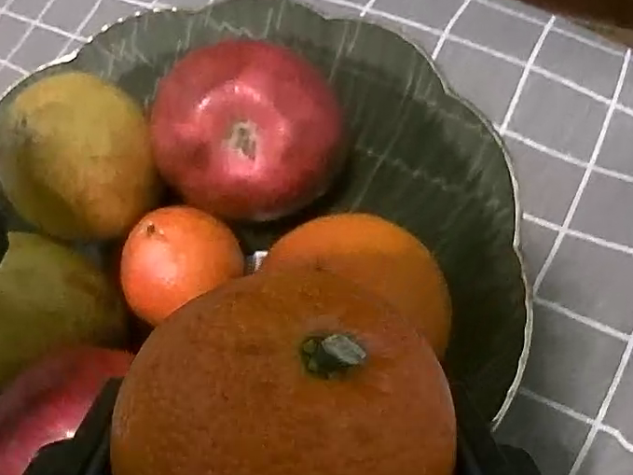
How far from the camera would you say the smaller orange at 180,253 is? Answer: Close to 19.4 cm.
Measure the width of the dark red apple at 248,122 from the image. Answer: 6.6 cm wide.
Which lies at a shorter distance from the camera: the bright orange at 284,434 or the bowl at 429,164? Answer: The bright orange is nearer.
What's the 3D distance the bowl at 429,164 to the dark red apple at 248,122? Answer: Estimated: 6.6 cm.
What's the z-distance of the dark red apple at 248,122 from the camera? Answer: That's 18.4 cm.
